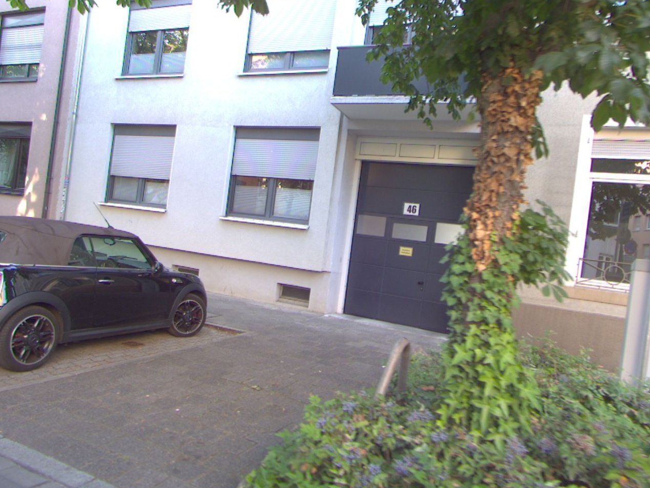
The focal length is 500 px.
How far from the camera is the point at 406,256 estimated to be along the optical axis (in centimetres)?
975

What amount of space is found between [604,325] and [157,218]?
30.4 feet

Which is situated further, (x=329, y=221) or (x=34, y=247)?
(x=329, y=221)

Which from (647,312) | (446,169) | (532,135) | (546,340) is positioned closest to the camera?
(532,135)

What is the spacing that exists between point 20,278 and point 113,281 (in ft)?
3.61

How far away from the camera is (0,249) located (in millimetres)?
4958

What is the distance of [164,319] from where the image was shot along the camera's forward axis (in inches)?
264

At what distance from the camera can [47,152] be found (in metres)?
13.5

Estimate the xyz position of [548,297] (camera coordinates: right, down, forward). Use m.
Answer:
(1.23, 0.28, 2.74)

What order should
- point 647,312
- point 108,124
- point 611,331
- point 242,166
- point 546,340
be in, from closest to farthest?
point 647,312 < point 546,340 < point 611,331 < point 242,166 < point 108,124

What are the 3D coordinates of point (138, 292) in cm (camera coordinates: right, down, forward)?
(-228, 58, 625)

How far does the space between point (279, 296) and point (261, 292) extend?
0.40 metres

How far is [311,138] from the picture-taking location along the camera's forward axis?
33.3 feet

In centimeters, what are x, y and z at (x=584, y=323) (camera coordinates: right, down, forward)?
(402, 119, 769)

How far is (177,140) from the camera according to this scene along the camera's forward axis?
38.1 ft

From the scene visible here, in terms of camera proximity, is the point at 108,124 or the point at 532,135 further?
the point at 108,124

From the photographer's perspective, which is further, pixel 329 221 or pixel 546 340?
pixel 329 221

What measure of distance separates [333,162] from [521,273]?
7.25m

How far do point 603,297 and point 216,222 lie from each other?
7511mm

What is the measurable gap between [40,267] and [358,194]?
6375 mm

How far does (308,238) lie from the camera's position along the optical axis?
9916 millimetres

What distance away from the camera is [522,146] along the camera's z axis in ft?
9.24

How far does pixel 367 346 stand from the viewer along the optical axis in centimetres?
758
